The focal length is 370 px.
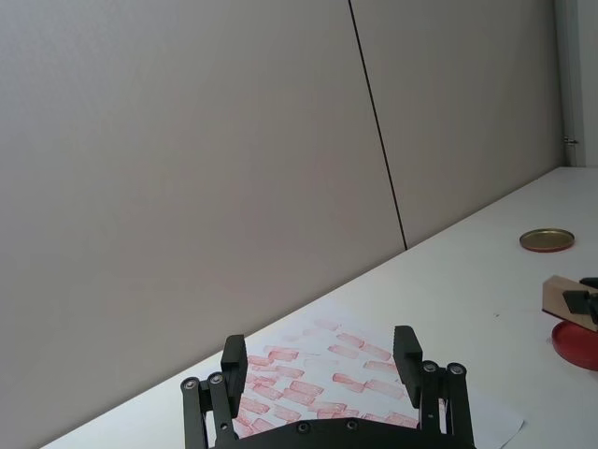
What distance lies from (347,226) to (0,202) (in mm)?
424

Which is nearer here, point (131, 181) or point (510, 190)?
point (131, 181)

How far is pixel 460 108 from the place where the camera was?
0.638 meters

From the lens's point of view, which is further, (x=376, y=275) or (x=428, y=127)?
(x=428, y=127)

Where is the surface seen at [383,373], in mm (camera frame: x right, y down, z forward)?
(85, 158, 374)

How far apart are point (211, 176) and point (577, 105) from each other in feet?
2.429

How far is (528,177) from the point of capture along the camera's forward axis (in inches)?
29.48

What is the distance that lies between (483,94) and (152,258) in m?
0.615

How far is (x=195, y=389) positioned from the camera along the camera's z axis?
6.07 inches

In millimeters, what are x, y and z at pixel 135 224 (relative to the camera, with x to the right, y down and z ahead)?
(-192, 7, 428)

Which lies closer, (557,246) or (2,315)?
(2,315)

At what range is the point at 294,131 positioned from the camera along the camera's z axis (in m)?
0.504

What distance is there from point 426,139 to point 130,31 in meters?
0.457

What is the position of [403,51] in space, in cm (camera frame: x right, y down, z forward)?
(15.9, -25.9, 56.8)

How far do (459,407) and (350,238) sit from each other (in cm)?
43.1

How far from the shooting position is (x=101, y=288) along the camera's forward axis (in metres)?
0.420

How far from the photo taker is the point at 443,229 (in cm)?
66.1

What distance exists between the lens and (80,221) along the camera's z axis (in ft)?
1.318

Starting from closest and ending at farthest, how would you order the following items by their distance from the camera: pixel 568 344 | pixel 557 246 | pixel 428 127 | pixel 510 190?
pixel 568 344, pixel 557 246, pixel 428 127, pixel 510 190

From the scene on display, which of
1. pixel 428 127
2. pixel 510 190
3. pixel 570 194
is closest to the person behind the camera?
pixel 428 127

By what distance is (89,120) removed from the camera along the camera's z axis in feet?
1.287

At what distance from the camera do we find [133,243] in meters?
0.429

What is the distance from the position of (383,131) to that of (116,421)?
522 mm
